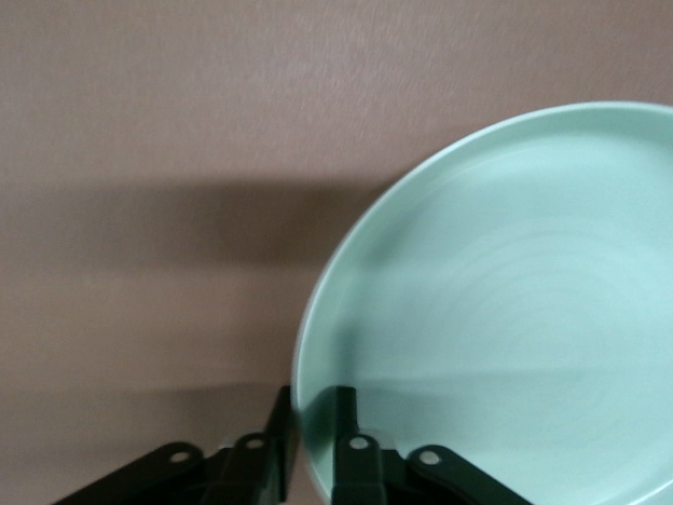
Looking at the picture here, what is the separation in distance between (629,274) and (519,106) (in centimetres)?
7.1

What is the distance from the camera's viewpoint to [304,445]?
0.472 ft

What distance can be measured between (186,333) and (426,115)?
0.363 ft

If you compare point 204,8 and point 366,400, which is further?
point 366,400

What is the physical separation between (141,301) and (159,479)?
2.51 inches

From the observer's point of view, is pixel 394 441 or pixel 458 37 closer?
pixel 458 37

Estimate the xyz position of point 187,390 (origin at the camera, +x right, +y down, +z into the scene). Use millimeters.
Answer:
(-55, 51, 154)

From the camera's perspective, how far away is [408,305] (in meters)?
0.145

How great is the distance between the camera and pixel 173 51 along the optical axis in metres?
0.126

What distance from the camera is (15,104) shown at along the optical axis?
12.9cm

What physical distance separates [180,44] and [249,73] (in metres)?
0.022

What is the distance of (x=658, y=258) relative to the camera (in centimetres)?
14.2

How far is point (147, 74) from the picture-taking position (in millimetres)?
128

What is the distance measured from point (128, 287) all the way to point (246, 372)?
5.1 centimetres

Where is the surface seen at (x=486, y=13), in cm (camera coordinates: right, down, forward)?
(4.6, -7.2, 12.5)

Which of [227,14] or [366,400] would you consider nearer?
[227,14]

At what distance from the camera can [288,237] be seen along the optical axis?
141 mm

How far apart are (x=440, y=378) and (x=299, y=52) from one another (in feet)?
0.392

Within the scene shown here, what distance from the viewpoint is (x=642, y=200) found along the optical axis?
13.6cm

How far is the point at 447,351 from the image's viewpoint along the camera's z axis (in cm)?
14.9

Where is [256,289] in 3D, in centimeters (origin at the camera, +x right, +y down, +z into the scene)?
(-2.8, 1.3, 14.5)
